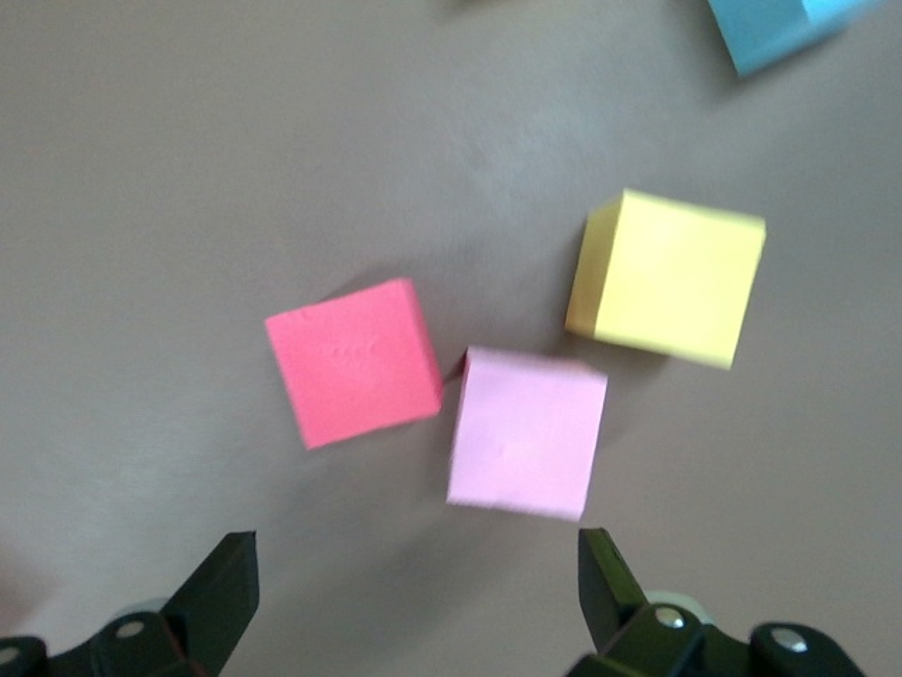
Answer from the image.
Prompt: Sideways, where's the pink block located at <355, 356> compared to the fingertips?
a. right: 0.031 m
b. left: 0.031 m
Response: b.

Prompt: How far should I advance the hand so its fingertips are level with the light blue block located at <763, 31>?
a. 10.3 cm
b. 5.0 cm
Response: a.

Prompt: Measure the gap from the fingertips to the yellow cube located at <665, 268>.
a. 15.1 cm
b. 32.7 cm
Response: a.

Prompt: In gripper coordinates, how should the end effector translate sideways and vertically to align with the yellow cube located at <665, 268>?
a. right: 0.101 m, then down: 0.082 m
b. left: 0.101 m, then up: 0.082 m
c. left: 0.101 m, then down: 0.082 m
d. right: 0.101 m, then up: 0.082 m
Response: d.

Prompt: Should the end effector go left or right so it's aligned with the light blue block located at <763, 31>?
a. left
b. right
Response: b.

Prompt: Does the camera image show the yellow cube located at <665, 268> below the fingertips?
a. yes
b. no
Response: b.

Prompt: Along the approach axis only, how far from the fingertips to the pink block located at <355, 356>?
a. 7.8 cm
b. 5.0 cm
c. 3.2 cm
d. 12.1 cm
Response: a.

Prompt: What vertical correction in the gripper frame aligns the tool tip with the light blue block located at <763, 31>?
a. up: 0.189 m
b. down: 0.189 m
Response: a.

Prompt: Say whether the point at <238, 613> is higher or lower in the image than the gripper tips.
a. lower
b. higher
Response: a.

